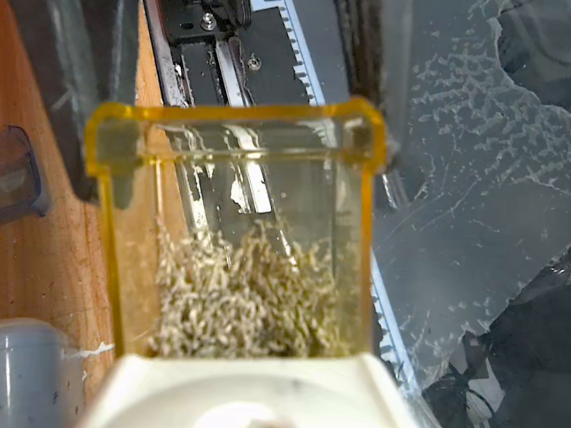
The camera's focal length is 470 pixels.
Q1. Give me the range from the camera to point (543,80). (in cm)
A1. I'd say 45.7 centimeters.

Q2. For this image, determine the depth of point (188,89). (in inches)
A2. It's roughly 14.7 inches from the lens.

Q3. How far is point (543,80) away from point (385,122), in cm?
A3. Looks like 45.0 centimeters.

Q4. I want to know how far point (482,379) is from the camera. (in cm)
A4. Somewhere near 35.0 centimeters.

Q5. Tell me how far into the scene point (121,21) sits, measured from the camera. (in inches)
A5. That's 4.1 inches.

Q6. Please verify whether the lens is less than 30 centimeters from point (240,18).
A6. No.

